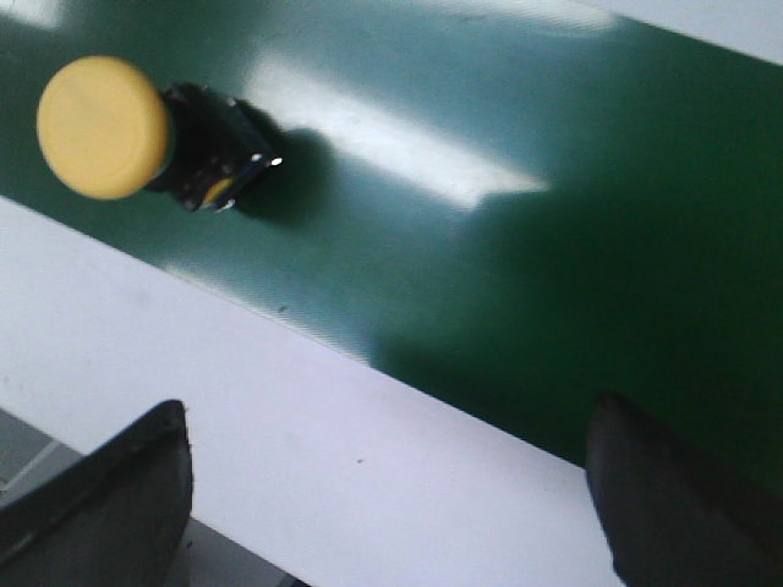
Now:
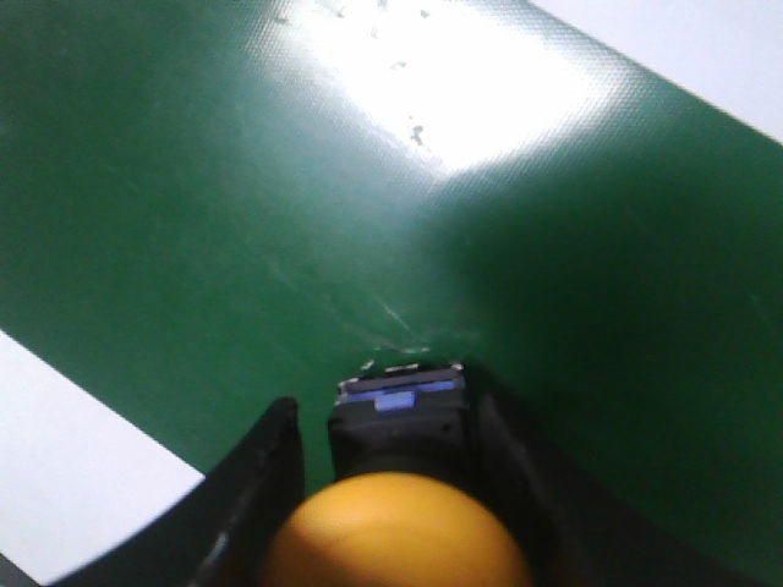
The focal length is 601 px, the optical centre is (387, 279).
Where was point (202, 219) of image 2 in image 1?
hidden
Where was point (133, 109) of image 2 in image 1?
[117, 45]
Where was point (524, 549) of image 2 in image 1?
on the gripper
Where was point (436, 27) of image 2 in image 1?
out of view
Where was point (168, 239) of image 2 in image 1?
hidden
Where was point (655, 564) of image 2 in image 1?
on the gripper
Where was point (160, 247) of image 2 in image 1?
hidden
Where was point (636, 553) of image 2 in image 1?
on the gripper
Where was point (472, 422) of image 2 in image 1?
on the gripper
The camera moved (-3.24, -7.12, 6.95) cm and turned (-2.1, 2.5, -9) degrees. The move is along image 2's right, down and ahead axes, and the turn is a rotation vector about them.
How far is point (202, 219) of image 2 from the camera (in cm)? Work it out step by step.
Match in image 1: hidden, so can't triangulate
Depth ≈ 16.0 cm
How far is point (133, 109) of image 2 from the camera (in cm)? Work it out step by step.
Match in image 1: (117, 45)
Lens distortion: small
With the camera's turn undone = (117, 45) rotated by (2.1, -2.5, 9) degrees = (124, -29)
Parallax in y = -29 − 109 = -138 px
Pixels from centre = -29 − 279 = -308 px
Depth = (focal length × move down − pixels from centre × move ahead) ÷ parallax = (601 × (-7.12) − (-308) × 6.95) ÷ (-138) = (-4279.12 − (-2140.6)) ÷ (-138) = -2138.52 ÷ (-138) = 15.5 cm
